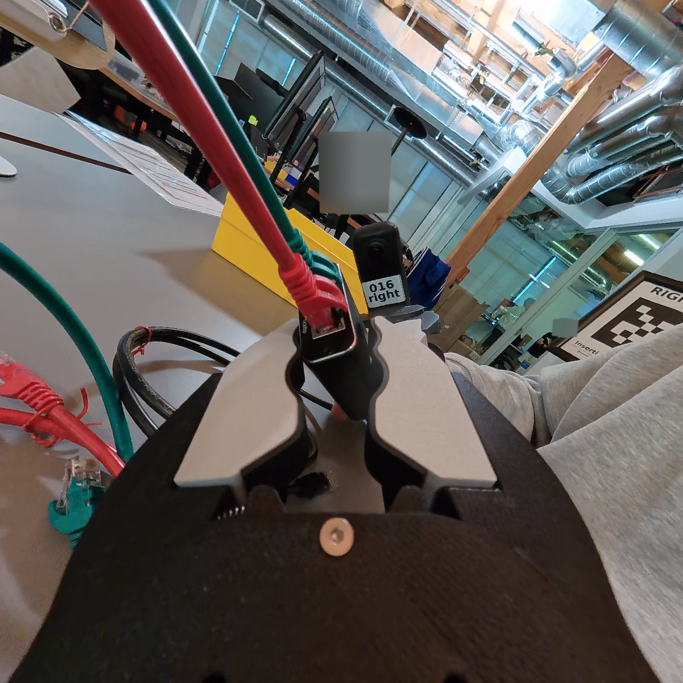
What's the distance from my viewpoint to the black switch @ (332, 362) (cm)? 10.3 centimeters from the camera.
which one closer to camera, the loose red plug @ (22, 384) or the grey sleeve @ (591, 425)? The loose red plug, I think.
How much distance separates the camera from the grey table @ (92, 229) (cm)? 29.2 centimeters from the camera.
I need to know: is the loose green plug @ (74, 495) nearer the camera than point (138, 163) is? yes
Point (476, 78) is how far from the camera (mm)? Close to 3771 millimeters.
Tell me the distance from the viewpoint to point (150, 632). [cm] 4.0 centimeters from the camera.
